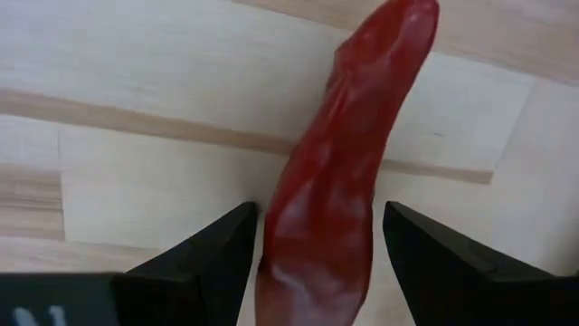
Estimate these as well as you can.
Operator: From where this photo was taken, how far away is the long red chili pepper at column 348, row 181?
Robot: Approx. 84mm
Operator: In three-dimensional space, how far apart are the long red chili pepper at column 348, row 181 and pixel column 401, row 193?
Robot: Approx. 36mm
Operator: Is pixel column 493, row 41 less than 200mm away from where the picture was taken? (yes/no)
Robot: Yes
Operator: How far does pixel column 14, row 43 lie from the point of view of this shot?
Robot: Approx. 77mm
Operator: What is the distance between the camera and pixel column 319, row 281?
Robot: Approx. 91mm
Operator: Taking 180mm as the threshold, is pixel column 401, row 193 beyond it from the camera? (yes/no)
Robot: No
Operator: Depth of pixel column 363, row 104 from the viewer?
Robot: Approx. 78mm
